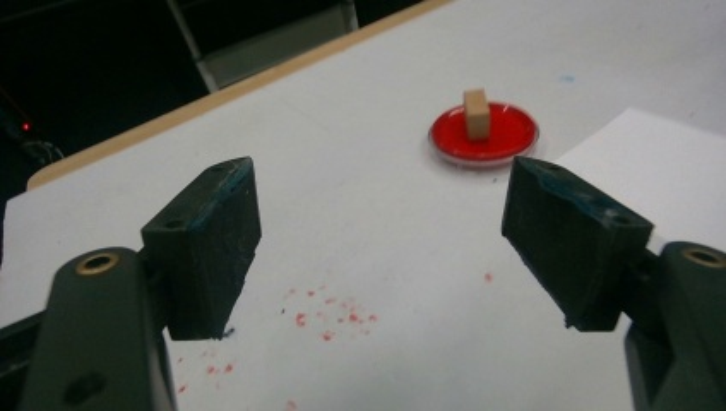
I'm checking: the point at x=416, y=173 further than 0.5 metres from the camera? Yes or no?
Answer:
No
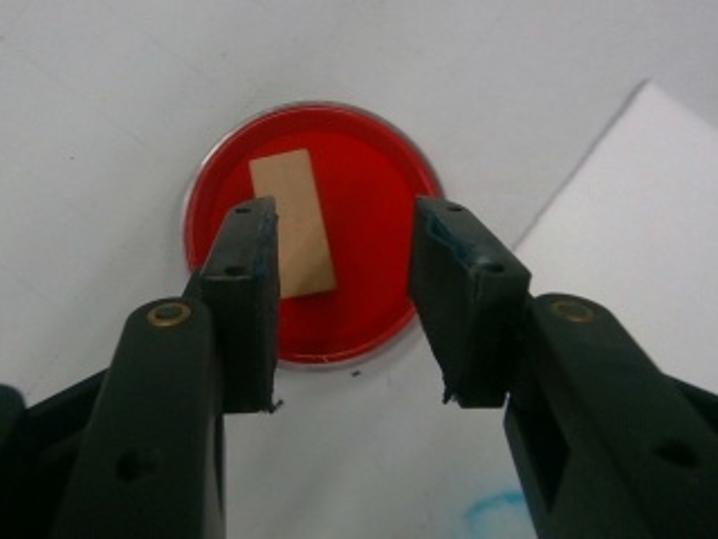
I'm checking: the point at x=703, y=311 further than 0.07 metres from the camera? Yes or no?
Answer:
Yes
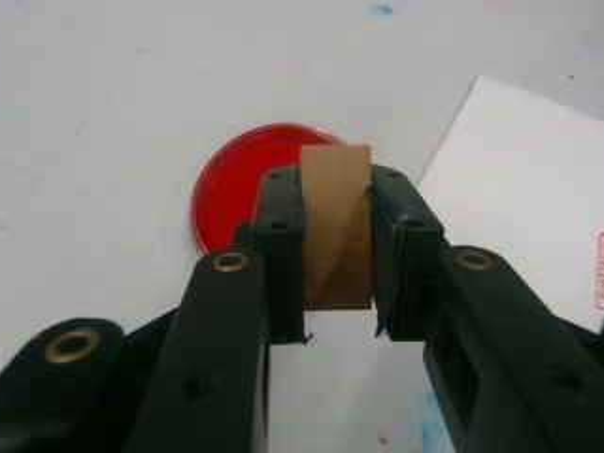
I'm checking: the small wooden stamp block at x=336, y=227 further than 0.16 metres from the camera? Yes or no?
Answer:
No
